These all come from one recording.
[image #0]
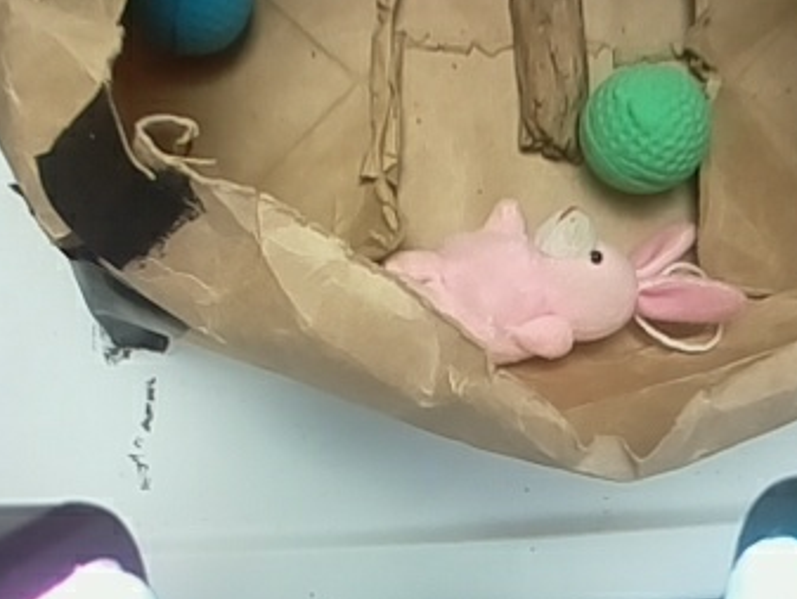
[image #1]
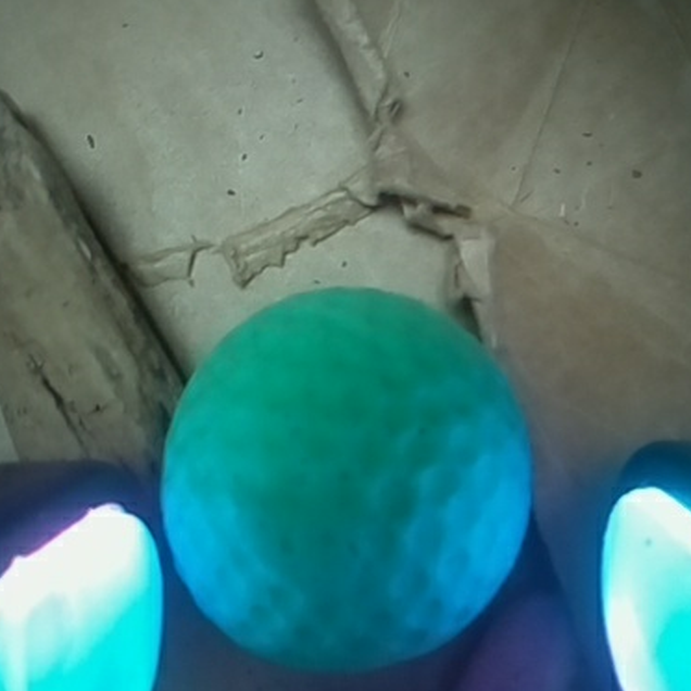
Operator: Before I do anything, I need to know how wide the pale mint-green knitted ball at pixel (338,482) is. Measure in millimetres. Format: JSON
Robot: {"estimate_mm": 37}
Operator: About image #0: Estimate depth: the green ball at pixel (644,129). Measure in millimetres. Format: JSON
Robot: {"estimate_mm": 229}
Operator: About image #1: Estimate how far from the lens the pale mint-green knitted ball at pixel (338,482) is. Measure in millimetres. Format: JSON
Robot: {"estimate_mm": 53}
